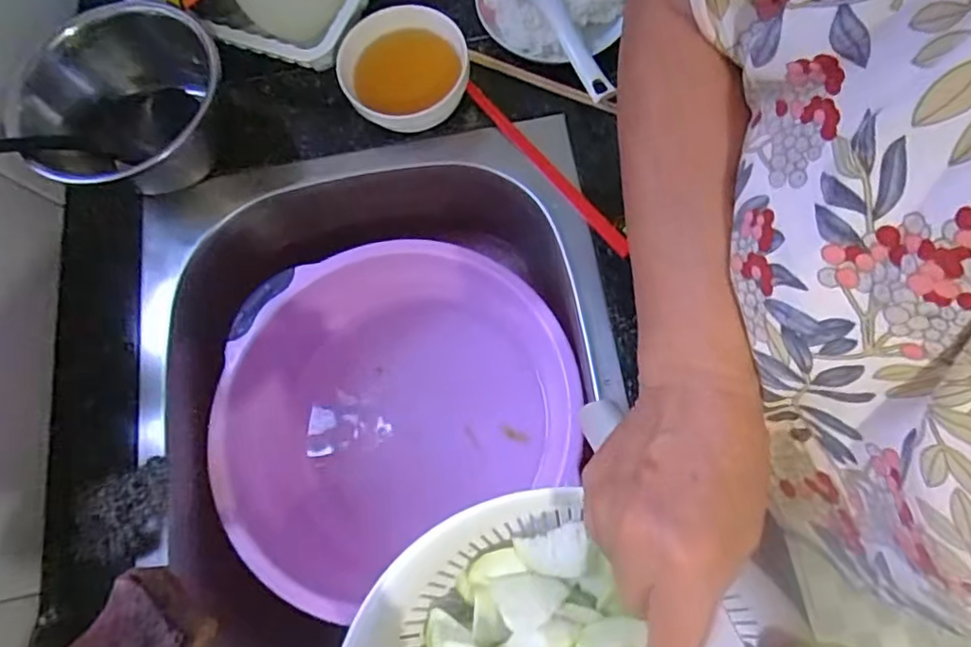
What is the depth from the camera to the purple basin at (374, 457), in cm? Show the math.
Edges: (219, 520), (555, 315)
True size parallel to the image plane ≈ 38.5 cm
Size in pixels = √((555 − 219)² + (520 − 315)²) = 394 px
Focal length ≈ 620 px
Depth = focal length × true size / size in pixels = 620 × 38.5 / 394 = 60.6 cm
